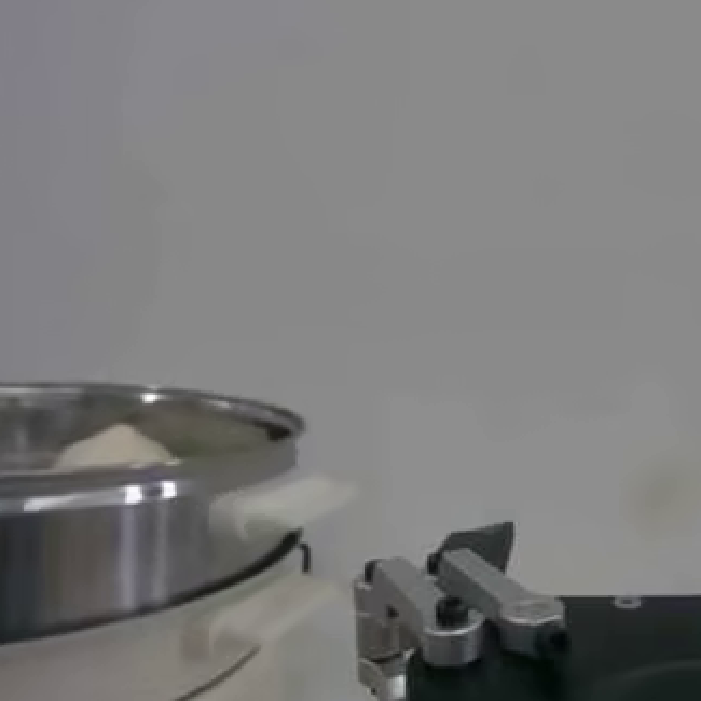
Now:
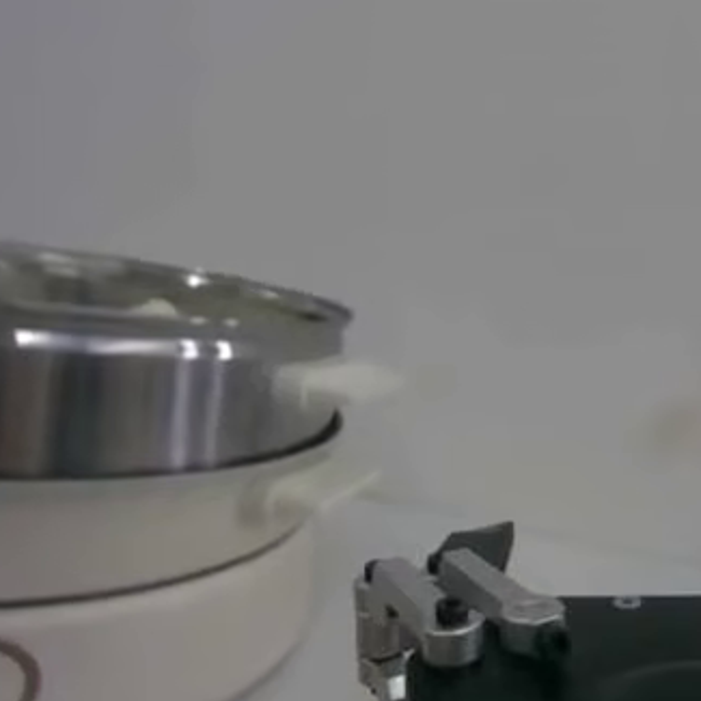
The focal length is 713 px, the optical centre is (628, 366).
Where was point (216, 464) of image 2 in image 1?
[166, 602]
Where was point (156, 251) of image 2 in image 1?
[144, 361]
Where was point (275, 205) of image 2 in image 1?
[254, 307]
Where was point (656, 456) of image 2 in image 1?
[645, 524]
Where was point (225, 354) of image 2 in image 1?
[169, 493]
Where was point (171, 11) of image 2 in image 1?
[146, 132]
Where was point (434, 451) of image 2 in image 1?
[424, 537]
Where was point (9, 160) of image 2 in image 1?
[2, 286]
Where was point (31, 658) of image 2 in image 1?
out of view
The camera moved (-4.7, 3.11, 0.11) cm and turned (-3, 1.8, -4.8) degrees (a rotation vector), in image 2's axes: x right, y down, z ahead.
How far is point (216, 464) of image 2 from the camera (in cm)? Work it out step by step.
Match in image 1: (166, 602)
Lens distortion: too large to triangulate
Estimated depth ≈ 34.4 cm
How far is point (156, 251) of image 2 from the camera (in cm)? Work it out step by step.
Match in image 1: (144, 361)
Lens distortion: too large to triangulate
Estimated depth ≈ 73.5 cm
